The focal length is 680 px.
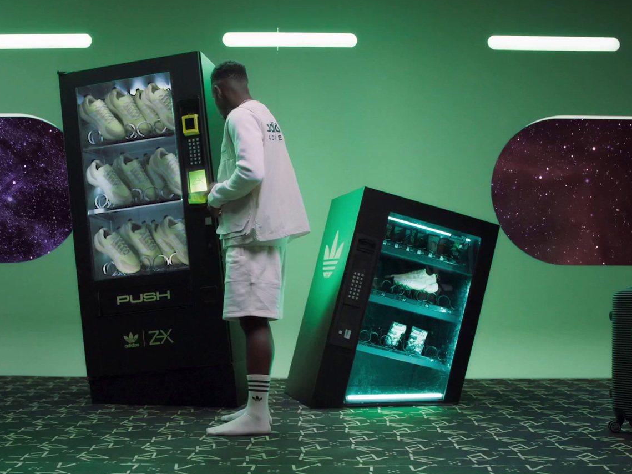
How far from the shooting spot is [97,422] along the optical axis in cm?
358

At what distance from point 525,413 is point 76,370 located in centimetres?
351

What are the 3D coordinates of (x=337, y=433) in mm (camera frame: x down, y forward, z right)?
(969, 3338, 105)

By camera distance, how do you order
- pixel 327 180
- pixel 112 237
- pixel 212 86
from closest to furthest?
pixel 212 86 → pixel 112 237 → pixel 327 180

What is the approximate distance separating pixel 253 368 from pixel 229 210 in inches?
31.9

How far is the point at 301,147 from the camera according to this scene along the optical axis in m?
5.56

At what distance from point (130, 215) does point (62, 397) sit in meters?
1.28

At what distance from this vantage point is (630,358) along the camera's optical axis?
3.44 metres

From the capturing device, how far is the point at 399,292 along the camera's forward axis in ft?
14.1

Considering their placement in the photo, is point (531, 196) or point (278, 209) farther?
point (531, 196)

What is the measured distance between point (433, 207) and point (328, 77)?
76.1 inches

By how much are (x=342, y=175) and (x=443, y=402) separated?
2.10m

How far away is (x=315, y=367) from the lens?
4.04 metres

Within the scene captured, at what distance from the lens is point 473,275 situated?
14.1 feet

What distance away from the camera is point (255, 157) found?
3.29m

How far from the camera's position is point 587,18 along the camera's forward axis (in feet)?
19.0

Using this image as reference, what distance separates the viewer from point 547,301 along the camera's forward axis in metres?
5.70

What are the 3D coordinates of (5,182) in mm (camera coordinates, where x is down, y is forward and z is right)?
(-453, 5494, -2573)

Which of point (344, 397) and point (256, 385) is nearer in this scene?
point (256, 385)

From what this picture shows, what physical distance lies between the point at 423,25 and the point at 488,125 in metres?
1.00

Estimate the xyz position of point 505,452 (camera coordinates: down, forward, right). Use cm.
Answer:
(95, 302, 83)

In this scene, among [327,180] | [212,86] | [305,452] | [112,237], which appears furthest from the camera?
[327,180]
